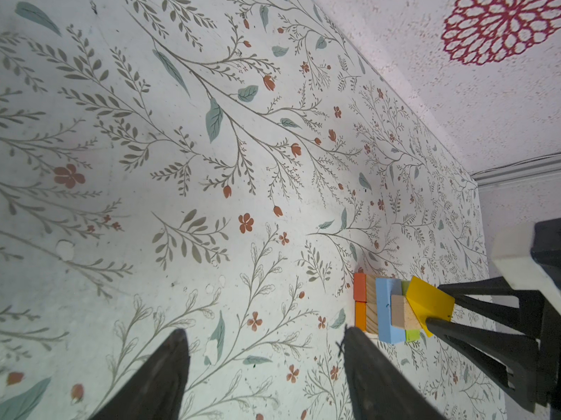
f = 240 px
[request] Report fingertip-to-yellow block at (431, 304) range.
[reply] approximately 21.9 cm
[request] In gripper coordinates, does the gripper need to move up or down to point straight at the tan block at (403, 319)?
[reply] down
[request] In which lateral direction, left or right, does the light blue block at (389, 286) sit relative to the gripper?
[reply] right
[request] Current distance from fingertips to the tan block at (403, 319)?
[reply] approximately 20.3 cm
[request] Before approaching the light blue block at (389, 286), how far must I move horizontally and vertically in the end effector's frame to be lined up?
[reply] 13.1 cm to the right / 10.0 cm down
